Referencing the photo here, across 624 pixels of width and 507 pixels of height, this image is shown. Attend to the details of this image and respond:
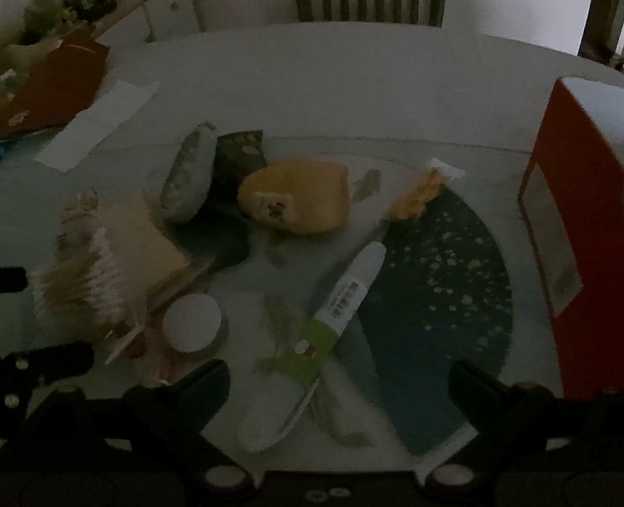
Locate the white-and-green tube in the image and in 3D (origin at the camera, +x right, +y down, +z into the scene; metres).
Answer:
(318, 335), at (0.003, 0.044, 0.205)

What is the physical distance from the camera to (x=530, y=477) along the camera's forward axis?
0.156 ft

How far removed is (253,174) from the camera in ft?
0.824

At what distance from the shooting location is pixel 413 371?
7.94 inches

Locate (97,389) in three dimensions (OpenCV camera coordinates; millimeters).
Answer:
(-143, 86, 215)

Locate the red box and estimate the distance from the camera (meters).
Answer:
(603, 252), 0.150 meters

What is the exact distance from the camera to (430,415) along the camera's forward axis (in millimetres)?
186

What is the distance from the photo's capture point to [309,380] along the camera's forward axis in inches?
7.82

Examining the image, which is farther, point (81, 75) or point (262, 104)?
point (81, 75)

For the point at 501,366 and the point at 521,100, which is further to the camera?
the point at 521,100

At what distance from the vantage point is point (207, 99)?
1.316ft

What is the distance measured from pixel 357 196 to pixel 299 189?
0.229 ft

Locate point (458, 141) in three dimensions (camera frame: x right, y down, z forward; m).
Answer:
(0.128, -0.101, 0.315)

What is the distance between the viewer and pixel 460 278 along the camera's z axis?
9.21 inches

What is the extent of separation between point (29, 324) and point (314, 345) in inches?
9.44

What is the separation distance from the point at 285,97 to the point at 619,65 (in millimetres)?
2752

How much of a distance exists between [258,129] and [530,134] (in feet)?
0.856

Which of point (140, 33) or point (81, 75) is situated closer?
point (81, 75)

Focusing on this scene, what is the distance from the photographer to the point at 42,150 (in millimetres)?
409
